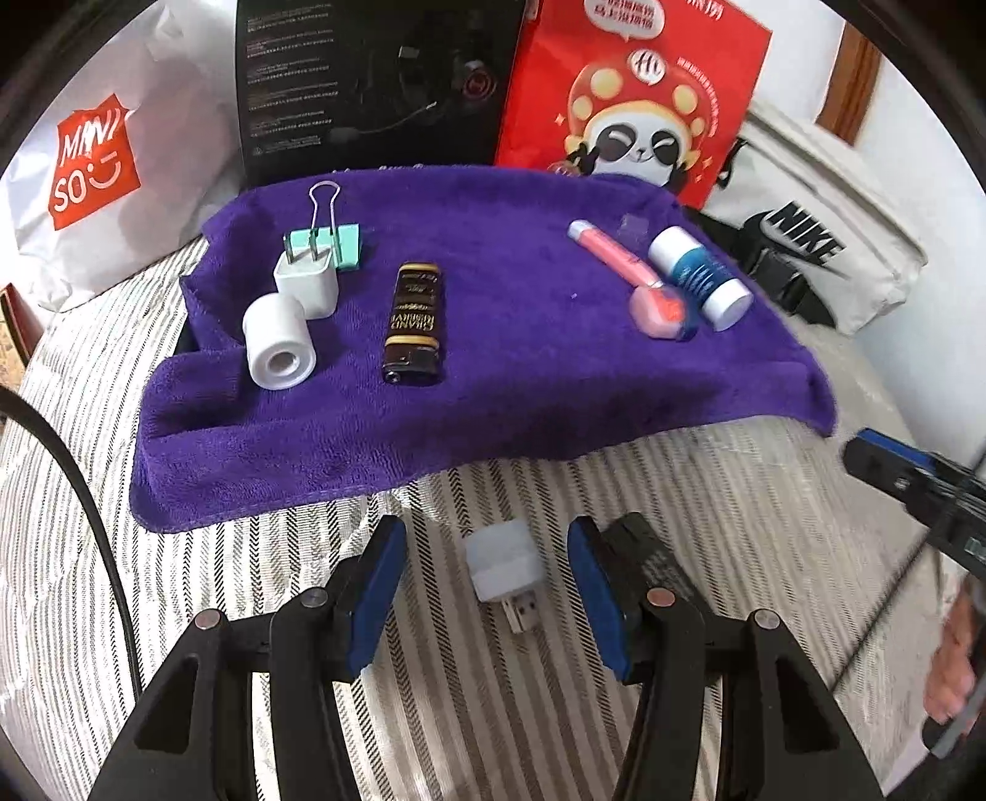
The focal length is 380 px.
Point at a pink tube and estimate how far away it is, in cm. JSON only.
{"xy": [609, 256], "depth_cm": 22.3}
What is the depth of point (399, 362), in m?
0.147
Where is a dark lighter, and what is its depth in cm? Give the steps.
Location: (414, 324)
Edges: (388, 321), (444, 326)
Span in pixels = sqrt((444 - 388)^2 + (326 - 321)^2) = 56 px
True span: about 2.5 cm
Depth = focal length * true span / span in pixels = 380 * 2.5 / 56 = 17.0 cm
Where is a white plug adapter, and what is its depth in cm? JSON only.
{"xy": [305, 281], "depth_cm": 14.7}
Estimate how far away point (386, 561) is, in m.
0.094
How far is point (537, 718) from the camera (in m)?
0.096
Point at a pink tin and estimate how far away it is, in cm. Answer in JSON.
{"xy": [659, 311], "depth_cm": 18.2}
